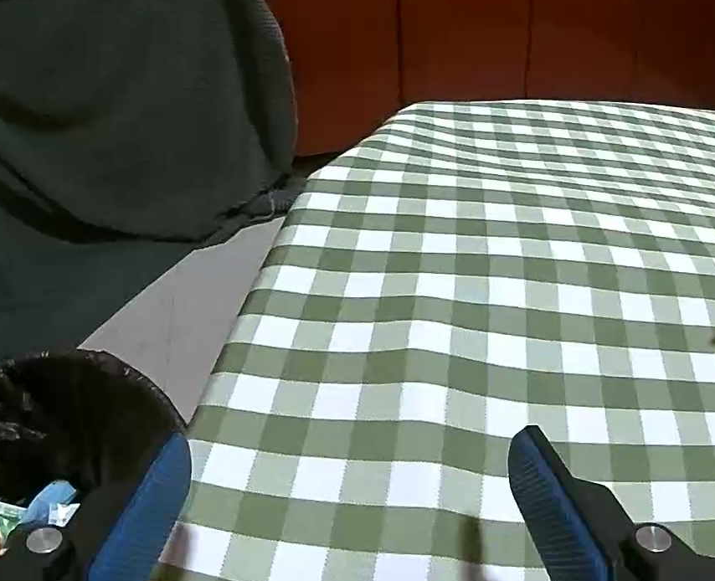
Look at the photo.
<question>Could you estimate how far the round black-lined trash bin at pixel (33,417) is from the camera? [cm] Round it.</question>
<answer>28 centimeters from the camera.</answer>
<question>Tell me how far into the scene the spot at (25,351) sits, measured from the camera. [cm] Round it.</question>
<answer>98 centimeters.</answer>
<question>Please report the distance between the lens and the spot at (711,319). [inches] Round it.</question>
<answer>About 7 inches from the camera.</answer>
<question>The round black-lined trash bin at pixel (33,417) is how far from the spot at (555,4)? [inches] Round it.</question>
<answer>roughly 52 inches</answer>
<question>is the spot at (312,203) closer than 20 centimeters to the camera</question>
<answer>no</answer>
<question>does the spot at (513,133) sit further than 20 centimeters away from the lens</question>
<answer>yes</answer>
